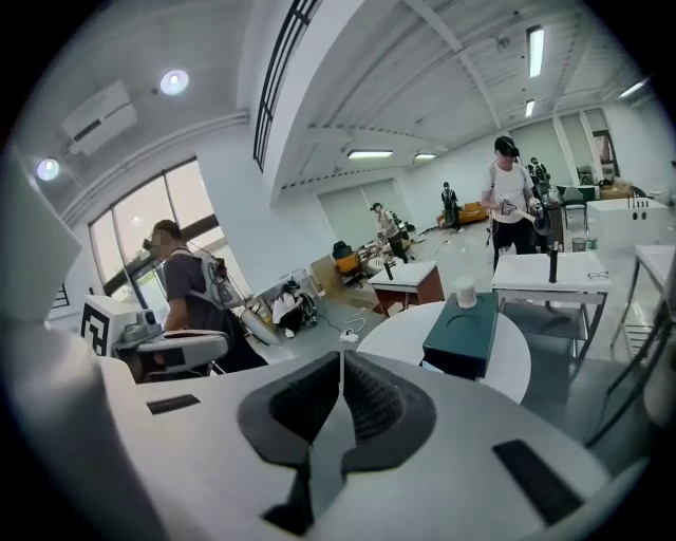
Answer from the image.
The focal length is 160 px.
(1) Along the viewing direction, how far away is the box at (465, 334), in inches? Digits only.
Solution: 12.4
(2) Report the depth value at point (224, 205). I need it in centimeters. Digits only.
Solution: 293.0
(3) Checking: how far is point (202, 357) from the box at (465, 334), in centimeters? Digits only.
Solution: 48.3
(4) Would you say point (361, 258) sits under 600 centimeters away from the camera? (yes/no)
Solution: yes
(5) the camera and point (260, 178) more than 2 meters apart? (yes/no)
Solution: yes
